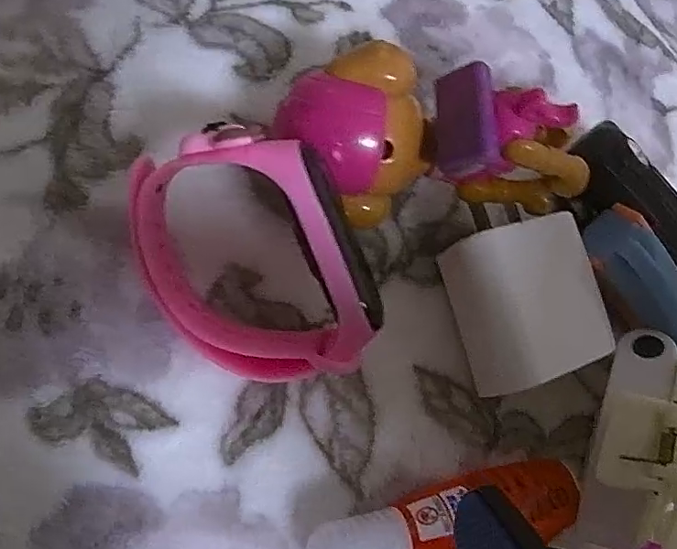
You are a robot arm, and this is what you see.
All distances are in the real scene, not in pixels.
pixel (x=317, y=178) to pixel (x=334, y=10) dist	9 cm.
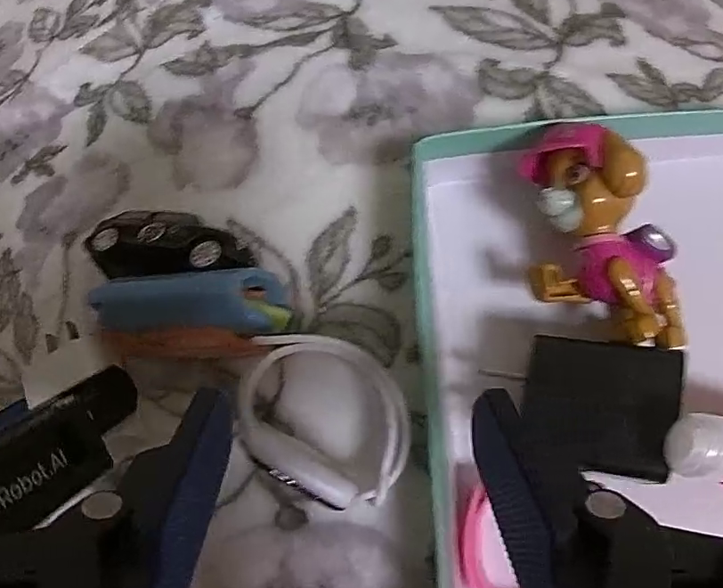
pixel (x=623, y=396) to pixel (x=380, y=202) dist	12 cm.
